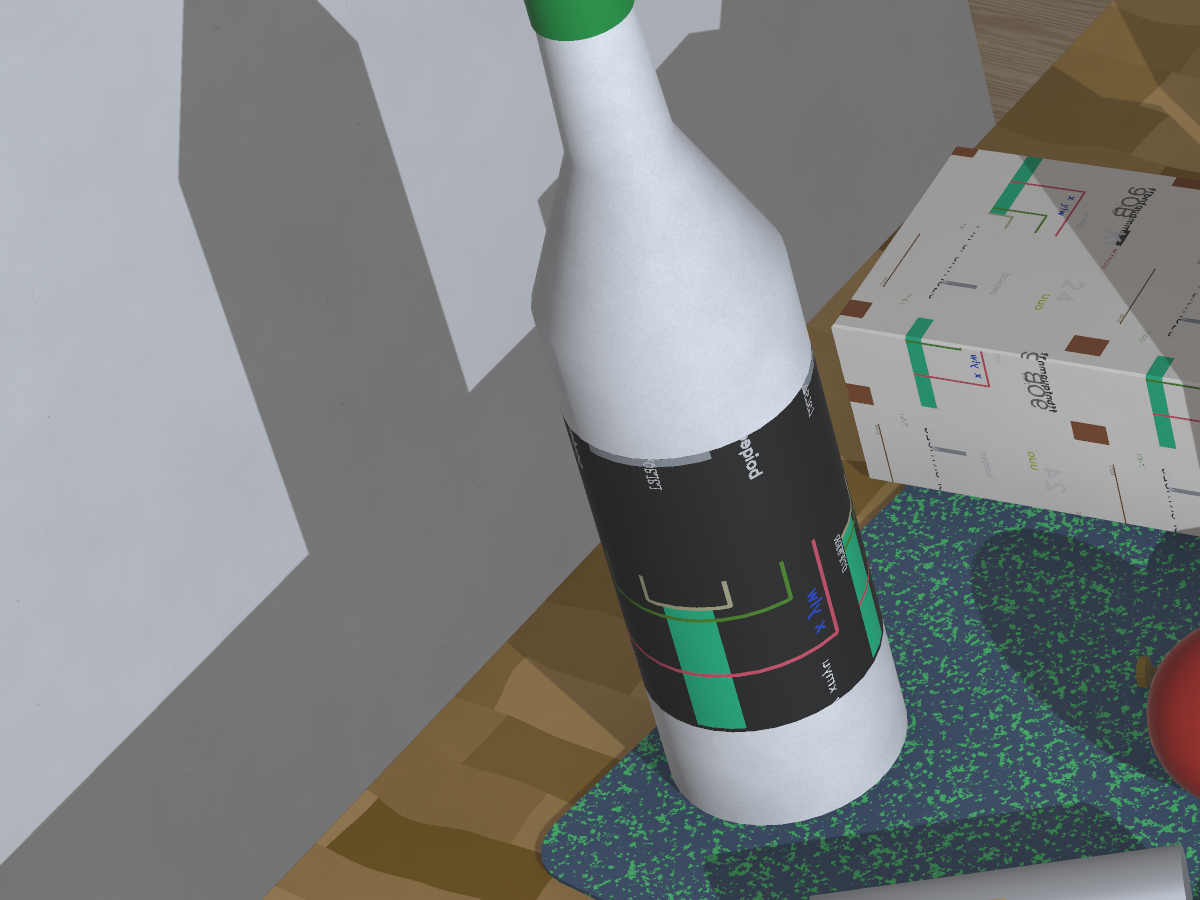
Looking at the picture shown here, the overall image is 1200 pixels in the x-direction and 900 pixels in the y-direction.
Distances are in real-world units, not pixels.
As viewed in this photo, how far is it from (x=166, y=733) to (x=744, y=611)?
1.100ft

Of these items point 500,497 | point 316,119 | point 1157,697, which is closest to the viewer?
point 1157,697

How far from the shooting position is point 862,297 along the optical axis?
5.560 ft

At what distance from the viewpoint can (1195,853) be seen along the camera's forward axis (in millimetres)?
1566

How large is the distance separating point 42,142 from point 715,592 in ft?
0.97

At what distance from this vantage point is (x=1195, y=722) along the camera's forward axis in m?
1.54

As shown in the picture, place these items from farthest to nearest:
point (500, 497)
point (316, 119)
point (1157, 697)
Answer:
point (500, 497) → point (316, 119) → point (1157, 697)

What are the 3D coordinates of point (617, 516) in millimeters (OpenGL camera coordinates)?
(5, -20, -1550)

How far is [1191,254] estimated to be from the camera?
5.490 feet

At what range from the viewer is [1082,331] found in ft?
5.43

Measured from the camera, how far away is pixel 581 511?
1.99 meters

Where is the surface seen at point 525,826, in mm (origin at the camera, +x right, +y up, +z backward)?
(-23, -117, -1643)

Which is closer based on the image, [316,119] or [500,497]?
[316,119]

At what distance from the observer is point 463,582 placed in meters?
1.94

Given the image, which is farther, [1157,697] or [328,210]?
[328,210]

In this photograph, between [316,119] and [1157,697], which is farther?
[316,119]

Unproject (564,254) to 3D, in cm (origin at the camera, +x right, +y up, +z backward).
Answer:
(-1.0, 5.6, -150.2)

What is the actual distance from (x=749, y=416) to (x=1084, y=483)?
197 mm

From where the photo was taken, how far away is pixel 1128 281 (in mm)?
1670

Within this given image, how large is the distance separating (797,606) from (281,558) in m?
0.34

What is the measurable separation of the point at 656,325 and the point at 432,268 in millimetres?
392

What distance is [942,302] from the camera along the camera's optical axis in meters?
1.68

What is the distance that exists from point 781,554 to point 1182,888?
0.15 metres
